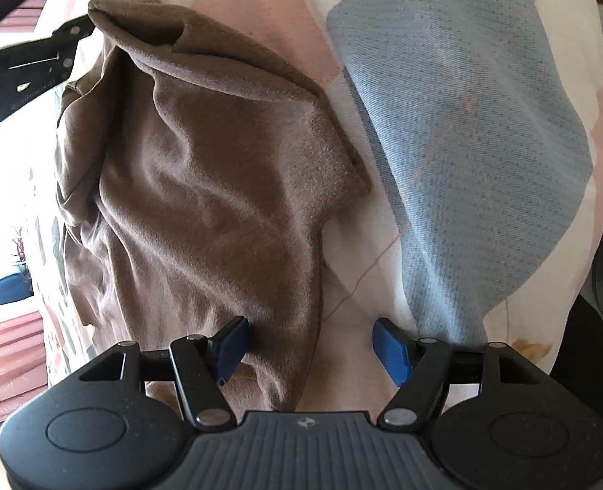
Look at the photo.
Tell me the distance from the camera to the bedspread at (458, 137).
103 millimetres
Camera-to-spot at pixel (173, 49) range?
120 millimetres
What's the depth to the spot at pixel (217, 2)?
168 millimetres
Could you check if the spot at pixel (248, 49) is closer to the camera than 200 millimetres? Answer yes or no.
yes
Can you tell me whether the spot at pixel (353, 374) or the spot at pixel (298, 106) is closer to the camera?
the spot at pixel (298, 106)
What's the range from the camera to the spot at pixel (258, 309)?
138 millimetres
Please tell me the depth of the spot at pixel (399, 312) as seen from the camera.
131 millimetres
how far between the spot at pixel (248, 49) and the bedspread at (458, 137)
95 millimetres
